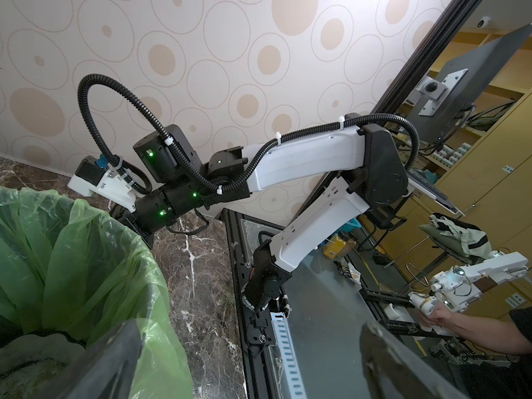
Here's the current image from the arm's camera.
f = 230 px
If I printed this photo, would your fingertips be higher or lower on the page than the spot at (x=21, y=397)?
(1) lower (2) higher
(2) higher
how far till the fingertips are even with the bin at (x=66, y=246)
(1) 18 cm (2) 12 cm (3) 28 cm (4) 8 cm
(2) 12 cm
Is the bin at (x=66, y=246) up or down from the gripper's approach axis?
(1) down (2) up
(1) down
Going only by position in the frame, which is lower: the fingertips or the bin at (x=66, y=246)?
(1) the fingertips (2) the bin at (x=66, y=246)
(1) the fingertips
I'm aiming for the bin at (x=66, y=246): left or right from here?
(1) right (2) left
(2) left
